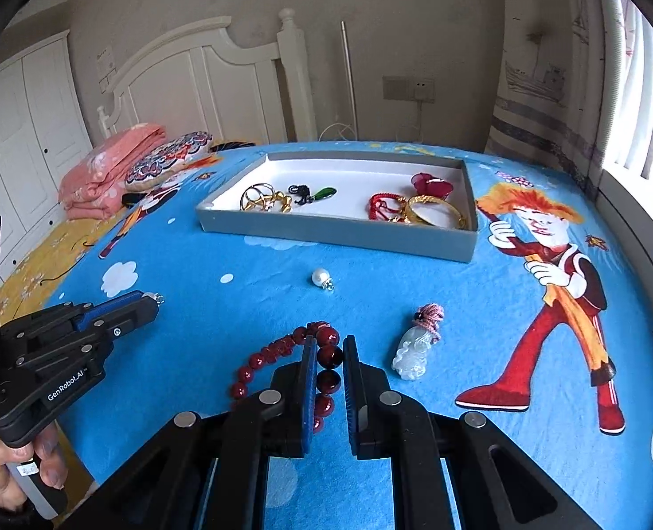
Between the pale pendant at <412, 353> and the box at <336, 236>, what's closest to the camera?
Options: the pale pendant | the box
the pale pendant
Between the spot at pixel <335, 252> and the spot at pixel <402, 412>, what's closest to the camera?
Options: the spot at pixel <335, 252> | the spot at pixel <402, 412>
the spot at pixel <402, 412>
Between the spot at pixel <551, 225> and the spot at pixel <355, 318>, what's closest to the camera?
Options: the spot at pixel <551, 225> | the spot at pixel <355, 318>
the spot at pixel <355, 318>
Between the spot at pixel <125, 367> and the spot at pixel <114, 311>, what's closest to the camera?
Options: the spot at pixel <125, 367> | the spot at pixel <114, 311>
the spot at pixel <114, 311>
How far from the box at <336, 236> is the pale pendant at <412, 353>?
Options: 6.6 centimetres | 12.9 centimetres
12.9 centimetres
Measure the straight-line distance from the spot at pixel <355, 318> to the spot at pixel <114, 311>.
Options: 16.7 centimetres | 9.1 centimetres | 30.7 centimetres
16.7 centimetres
